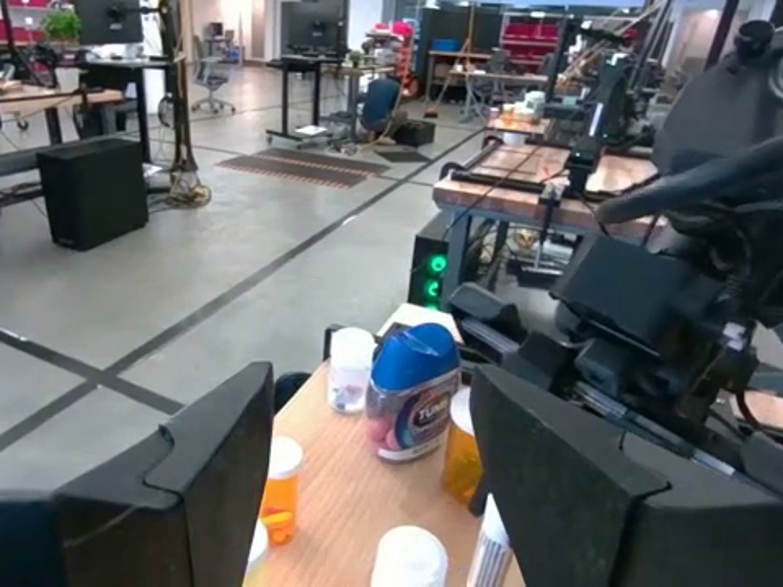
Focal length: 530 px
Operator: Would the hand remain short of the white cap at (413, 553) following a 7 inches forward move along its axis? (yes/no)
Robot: no
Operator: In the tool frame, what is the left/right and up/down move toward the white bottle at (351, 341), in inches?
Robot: The in-plane displacement from the gripper axis to the white bottle at (351, 341) amounts to 0.1 inches to the right and 4.6 inches down.
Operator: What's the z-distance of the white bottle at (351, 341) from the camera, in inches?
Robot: Maybe 16.3 inches.
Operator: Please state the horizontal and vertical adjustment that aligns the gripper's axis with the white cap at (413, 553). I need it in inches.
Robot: I'd say 1.0 inches to the right and 5.4 inches down.
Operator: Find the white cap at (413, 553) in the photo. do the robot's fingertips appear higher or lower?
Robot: The robot's fingertips are higher in the photo.
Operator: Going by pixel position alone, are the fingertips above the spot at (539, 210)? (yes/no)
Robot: No.
